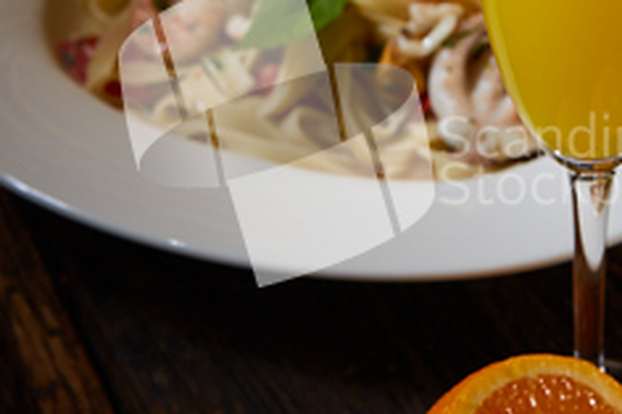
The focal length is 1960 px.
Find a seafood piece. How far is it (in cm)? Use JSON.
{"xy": [475, 98], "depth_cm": 66.5}
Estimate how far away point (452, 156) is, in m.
0.653
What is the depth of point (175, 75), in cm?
68.8
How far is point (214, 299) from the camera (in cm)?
59.7
